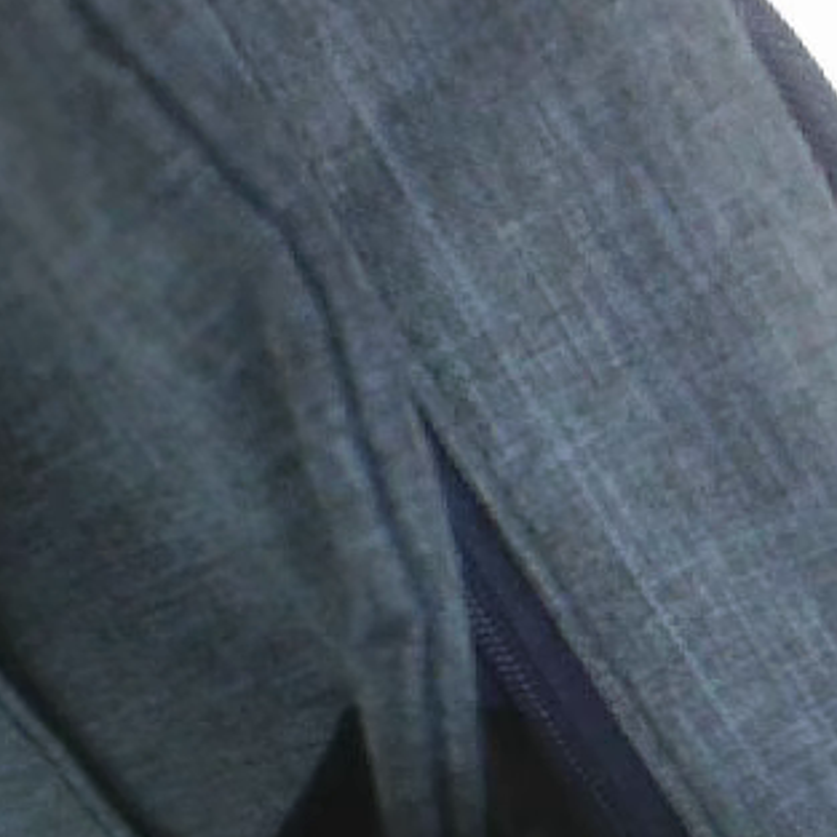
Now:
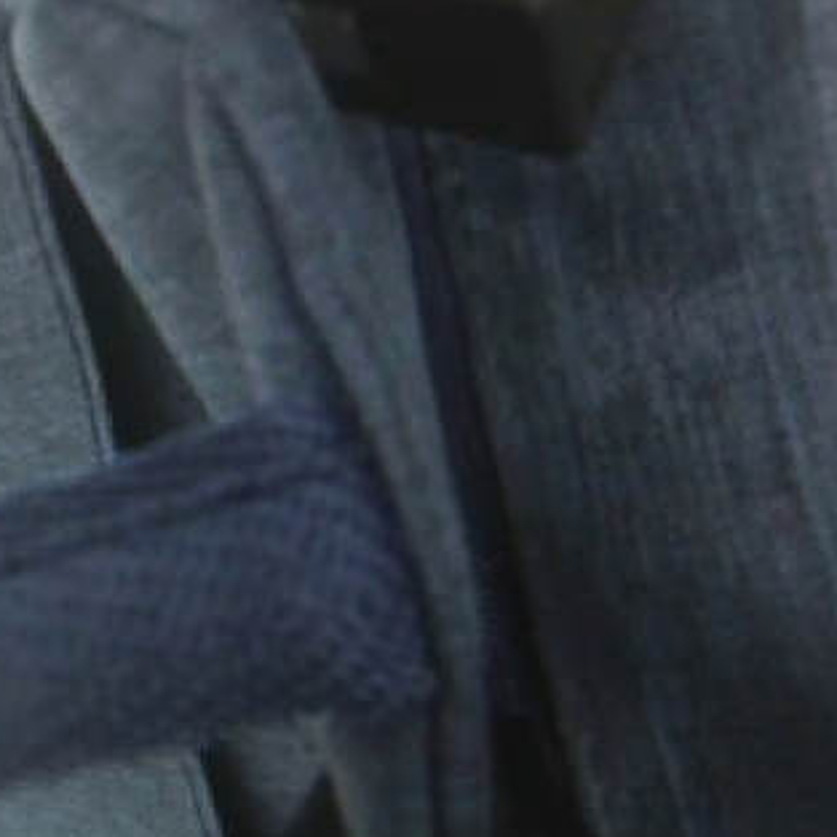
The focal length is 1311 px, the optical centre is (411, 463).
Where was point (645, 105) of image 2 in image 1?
out of view
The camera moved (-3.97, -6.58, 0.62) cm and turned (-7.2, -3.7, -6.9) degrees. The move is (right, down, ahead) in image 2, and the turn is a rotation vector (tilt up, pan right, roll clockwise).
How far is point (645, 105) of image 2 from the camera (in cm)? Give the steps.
Same point in image 1: out of view, so can't triangulate
Depth by eye ≈ 11.2 cm
